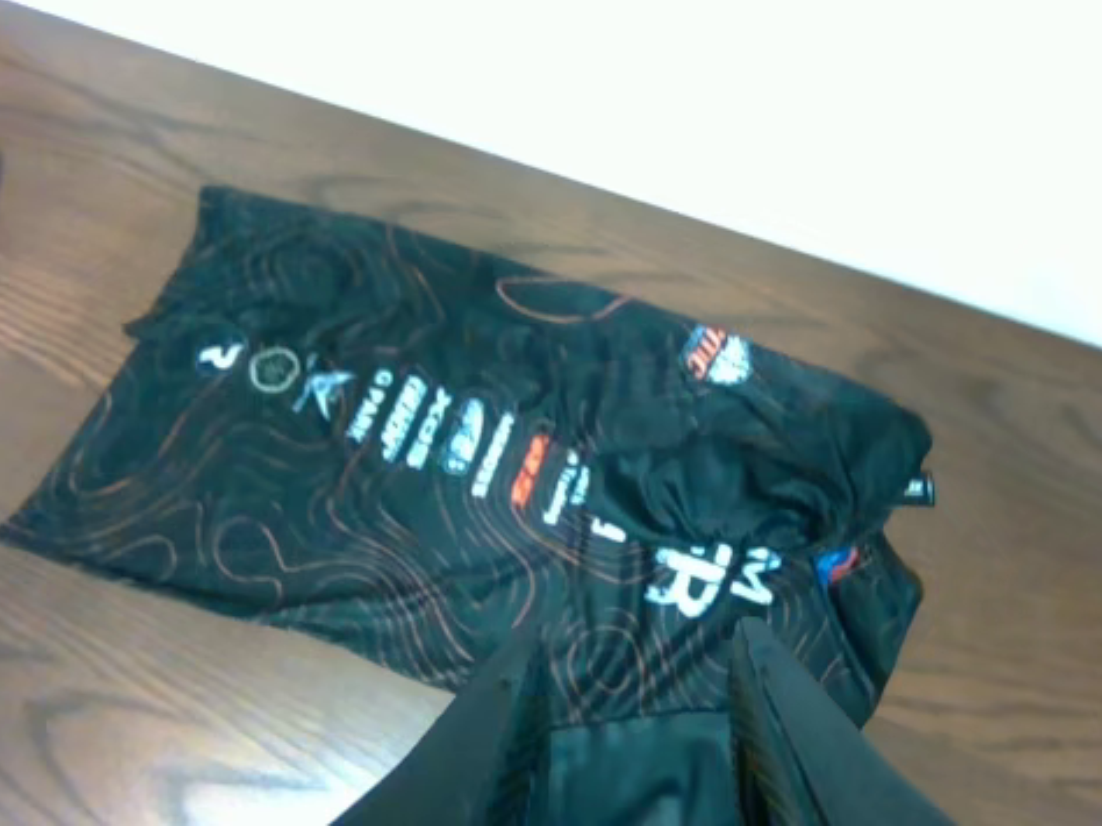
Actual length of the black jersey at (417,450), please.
66.2 cm

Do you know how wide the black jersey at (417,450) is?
34.0 cm

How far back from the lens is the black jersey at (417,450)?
59.9 cm

